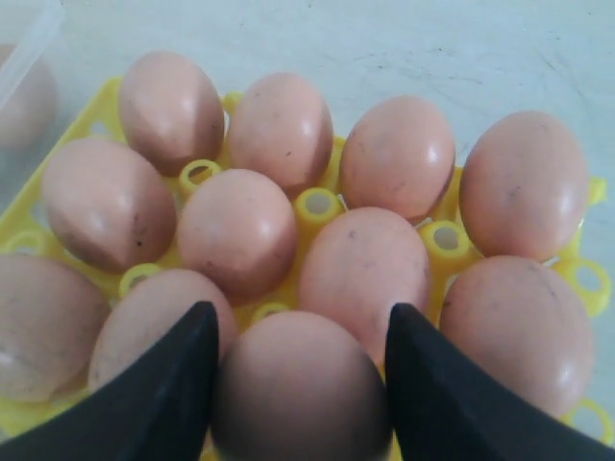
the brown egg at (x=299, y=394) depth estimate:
9 cm.
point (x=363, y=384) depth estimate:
10 cm.
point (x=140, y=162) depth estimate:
16 cm.
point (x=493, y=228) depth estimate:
15 cm.
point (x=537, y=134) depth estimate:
15 cm.
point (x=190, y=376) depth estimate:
9 cm.
